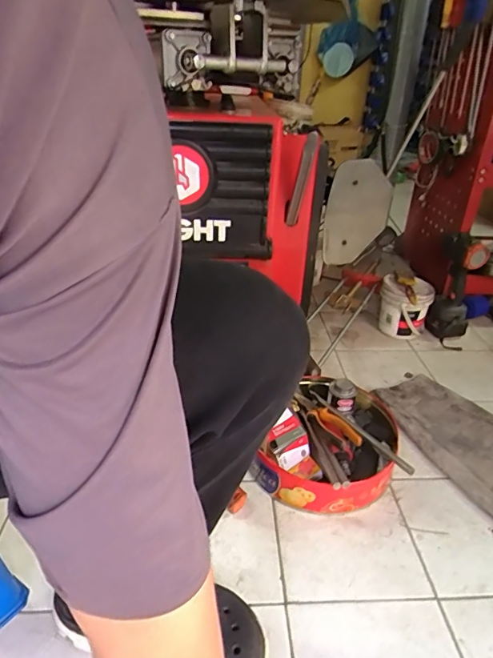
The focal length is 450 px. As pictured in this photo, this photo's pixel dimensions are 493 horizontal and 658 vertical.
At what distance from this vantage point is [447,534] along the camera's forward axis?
684 millimetres

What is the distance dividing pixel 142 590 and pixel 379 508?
0.56 metres

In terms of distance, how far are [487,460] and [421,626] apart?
0.34m

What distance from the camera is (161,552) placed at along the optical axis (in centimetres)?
23.6

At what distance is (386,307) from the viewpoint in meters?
1.15

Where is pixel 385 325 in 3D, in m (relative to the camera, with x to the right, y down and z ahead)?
(0.357, -0.009, 1.169)

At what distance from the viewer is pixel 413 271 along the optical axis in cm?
152.2

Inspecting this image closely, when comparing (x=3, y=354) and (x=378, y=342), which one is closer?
(x=3, y=354)

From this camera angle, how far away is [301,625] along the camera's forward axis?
0.56 meters

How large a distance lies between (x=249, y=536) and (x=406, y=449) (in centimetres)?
34.6

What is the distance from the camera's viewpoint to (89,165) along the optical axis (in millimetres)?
154

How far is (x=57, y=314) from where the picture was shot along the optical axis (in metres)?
0.18

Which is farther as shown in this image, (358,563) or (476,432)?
(476,432)

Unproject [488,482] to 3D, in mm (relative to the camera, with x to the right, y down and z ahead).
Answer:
(399, 253, 749)

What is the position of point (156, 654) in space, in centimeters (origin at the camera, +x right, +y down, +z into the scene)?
(-5.0, 18.1, 25.3)

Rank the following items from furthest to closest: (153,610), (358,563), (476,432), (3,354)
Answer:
(476,432) > (358,563) > (153,610) > (3,354)

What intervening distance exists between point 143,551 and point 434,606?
523 millimetres

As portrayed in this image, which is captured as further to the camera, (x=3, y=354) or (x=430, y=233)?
(x=430, y=233)

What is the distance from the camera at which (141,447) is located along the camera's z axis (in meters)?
0.22

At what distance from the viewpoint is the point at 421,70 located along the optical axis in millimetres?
1480

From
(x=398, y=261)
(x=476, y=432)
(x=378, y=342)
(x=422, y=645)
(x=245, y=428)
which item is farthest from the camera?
(x=398, y=261)

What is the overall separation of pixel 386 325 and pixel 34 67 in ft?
3.67

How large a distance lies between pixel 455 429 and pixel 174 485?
0.76m
